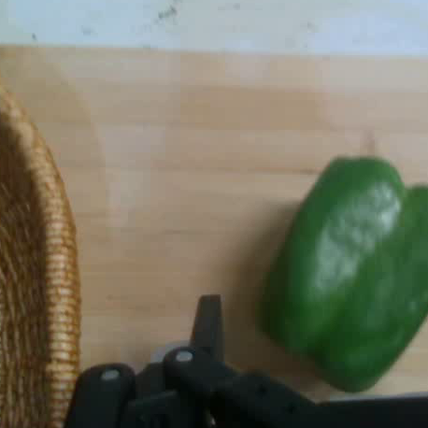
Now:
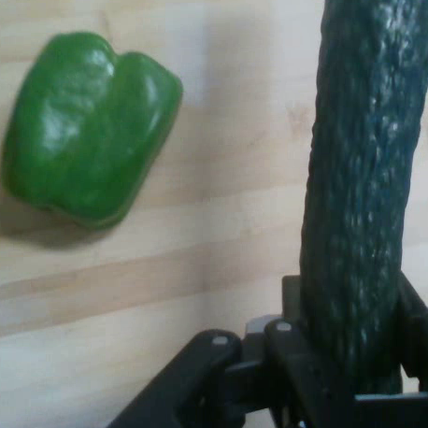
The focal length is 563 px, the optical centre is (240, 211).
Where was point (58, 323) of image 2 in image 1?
out of view
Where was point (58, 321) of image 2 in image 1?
out of view
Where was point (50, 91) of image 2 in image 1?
[332, 221]
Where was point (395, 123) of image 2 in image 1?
out of view
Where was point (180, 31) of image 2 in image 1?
out of view
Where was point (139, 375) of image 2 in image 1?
out of view
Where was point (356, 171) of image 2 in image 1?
out of view
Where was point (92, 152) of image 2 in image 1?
[366, 300]
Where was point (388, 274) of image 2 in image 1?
out of view
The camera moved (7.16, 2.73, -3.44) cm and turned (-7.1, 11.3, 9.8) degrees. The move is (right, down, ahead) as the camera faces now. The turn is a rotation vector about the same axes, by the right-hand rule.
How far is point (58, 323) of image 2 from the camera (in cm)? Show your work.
Match in image 1: out of view, so can't triangulate
Depth ~ 27.6 cm
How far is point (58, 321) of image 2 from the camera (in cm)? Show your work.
Match in image 1: out of view, so can't triangulate
Depth ~ 27.7 cm
